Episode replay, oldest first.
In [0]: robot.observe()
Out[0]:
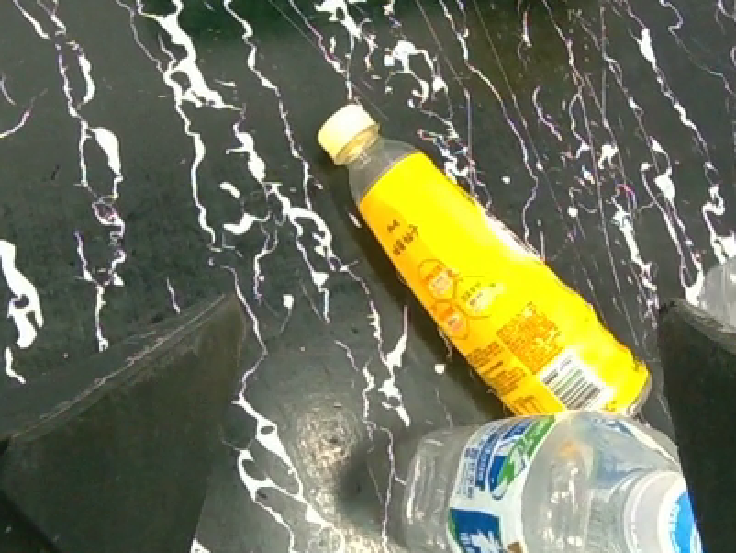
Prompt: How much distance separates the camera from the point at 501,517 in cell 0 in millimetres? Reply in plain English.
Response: Approximately 255 mm.

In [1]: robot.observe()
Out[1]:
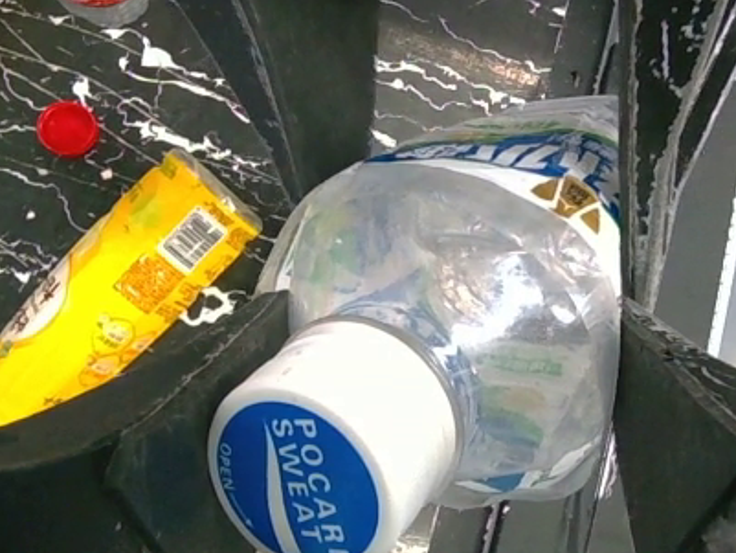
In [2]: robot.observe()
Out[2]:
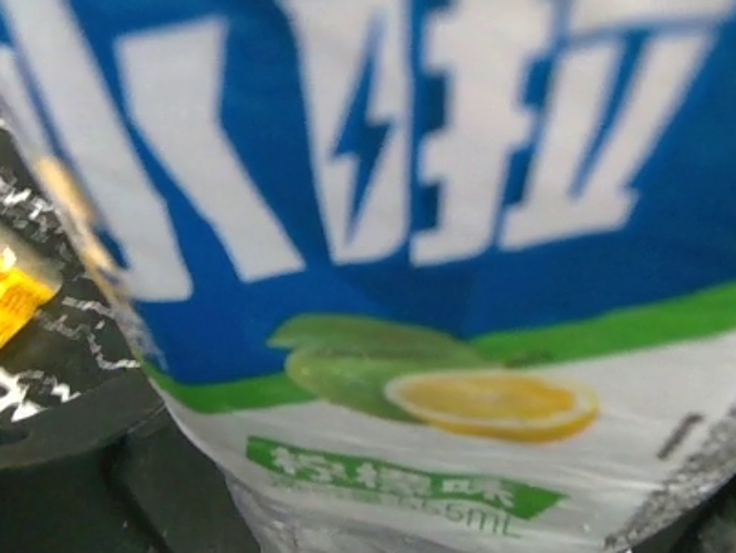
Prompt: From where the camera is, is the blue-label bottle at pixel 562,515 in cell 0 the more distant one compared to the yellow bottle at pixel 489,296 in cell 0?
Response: No.

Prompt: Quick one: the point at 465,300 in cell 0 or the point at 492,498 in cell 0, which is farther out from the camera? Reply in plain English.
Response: The point at 465,300 in cell 0 is further.

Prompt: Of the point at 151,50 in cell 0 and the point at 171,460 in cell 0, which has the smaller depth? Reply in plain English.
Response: The nearer one is the point at 171,460 in cell 0.

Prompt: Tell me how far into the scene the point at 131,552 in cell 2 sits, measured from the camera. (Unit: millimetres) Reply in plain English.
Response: That's 79 mm.

